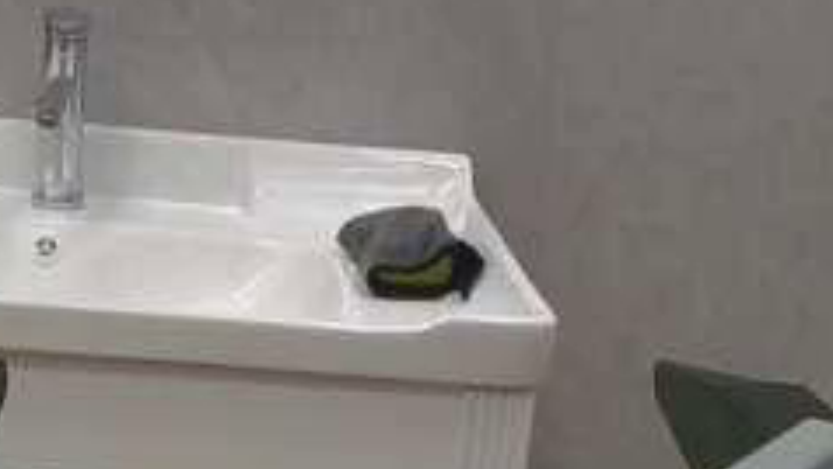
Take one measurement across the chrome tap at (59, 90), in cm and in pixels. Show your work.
Actual size ≈ 19.5 cm
Edge pixels: (55, 208), (63, 9)
Apparent size = √((63 - 55)² + (208 - 9)²) = 199 px
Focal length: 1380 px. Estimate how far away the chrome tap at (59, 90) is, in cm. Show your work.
Depth = focal length × actual size / apparent size = 1380 × 19.5 / 199 = 135.2 cm
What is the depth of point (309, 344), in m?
0.94
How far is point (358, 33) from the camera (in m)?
1.39
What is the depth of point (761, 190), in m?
1.41
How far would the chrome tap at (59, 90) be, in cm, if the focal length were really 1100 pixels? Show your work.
Depth = focal length × actual size / apparent size = 1100 × 19.5 / 199 = 107.8 cm
